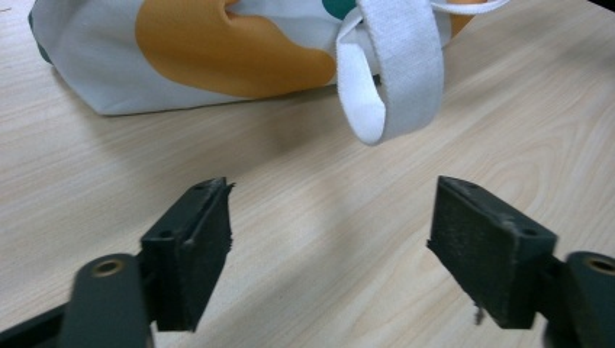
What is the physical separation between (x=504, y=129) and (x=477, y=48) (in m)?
0.13

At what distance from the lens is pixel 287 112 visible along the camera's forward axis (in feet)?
0.69

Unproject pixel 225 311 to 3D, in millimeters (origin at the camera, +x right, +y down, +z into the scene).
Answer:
(-32, 55, 125)

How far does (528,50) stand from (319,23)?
0.28m

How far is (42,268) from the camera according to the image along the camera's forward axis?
0.12 metres

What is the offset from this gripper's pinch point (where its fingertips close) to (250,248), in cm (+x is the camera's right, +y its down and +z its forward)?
(-3.6, 2.8, 3.1)

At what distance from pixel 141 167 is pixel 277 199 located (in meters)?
0.07

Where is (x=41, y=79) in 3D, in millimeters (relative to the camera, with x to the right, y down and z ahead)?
(-166, -59, 195)

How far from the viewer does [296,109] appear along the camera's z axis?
21.2 cm

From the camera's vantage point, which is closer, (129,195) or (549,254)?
(549,254)

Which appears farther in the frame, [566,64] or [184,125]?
[566,64]

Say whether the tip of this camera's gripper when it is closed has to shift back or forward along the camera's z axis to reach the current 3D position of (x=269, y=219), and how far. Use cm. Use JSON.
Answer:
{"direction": "forward", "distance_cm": 4.2}

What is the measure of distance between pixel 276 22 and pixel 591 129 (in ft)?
0.87

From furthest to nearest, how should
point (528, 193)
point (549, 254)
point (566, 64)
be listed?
point (566, 64) > point (528, 193) > point (549, 254)

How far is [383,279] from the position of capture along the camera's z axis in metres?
0.14

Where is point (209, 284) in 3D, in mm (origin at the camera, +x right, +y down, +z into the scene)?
(-25, 29, 80)

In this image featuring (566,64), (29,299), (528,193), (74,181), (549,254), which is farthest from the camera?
(566,64)

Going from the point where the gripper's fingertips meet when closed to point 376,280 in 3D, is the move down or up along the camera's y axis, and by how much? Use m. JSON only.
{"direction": "down", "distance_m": 0.042}

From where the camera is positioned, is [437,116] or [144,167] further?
[437,116]

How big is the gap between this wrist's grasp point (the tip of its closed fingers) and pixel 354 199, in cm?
6.1

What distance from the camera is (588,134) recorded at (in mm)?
249

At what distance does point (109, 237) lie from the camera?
13.6 centimetres

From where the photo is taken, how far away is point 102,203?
14.6 centimetres

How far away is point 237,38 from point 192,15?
0.074ft

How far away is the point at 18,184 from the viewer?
0.14 metres

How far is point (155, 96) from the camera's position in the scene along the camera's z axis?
7.08 inches

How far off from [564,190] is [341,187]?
0.503 feet
